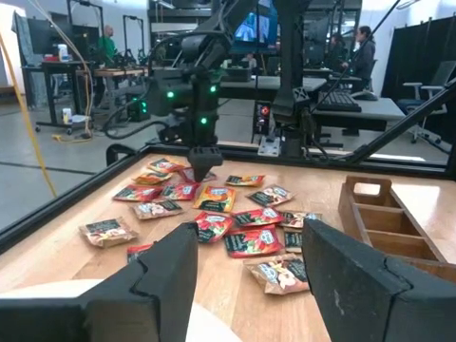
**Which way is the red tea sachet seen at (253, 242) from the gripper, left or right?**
Right.

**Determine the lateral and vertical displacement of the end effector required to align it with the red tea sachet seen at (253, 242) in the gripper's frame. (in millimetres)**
35 millimetres right / 175 millimetres down.

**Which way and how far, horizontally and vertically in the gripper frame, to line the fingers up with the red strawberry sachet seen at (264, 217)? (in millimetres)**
59 millimetres right / 170 millimetres down.

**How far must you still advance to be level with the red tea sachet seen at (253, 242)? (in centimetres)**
Approx. 26.6 centimetres.

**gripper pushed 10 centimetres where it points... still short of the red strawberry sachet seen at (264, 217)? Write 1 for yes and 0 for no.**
1

